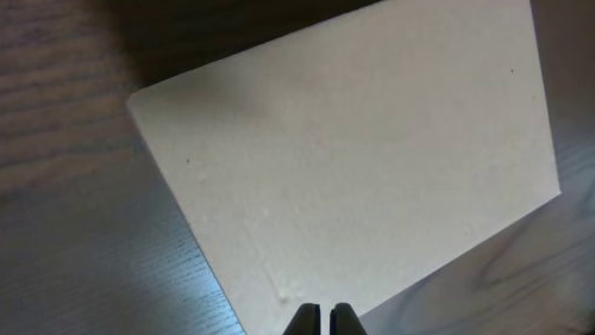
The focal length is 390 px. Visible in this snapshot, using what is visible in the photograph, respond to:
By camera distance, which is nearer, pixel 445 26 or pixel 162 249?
pixel 445 26

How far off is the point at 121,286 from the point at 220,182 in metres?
0.148

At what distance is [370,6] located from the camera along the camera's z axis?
170 millimetres

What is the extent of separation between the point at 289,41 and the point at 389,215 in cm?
9.2

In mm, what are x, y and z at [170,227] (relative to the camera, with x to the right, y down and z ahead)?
(-84, 40, 261)

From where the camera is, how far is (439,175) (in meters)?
0.191

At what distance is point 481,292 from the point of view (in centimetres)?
35.3

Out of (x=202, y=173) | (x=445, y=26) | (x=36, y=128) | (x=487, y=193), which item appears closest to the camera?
(x=202, y=173)

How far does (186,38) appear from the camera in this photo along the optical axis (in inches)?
9.62

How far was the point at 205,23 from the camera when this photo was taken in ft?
0.807

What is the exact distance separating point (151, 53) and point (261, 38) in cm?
6.7

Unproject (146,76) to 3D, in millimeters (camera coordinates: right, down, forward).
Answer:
(-90, -54, 242)

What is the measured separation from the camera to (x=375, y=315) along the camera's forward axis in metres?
0.322

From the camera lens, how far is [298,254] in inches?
6.85

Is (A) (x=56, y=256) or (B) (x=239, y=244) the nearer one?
(B) (x=239, y=244)

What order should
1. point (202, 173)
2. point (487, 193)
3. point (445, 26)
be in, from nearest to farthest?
point (202, 173), point (445, 26), point (487, 193)

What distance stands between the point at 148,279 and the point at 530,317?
0.373 m

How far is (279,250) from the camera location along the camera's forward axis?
0.171 m

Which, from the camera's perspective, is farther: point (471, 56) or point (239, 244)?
point (471, 56)

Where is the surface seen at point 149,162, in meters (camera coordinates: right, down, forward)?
(-0.093, -0.003, 0.250)

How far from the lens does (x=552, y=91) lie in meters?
0.335

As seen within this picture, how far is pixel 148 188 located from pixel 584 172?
1.308ft

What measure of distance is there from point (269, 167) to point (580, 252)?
39.1cm
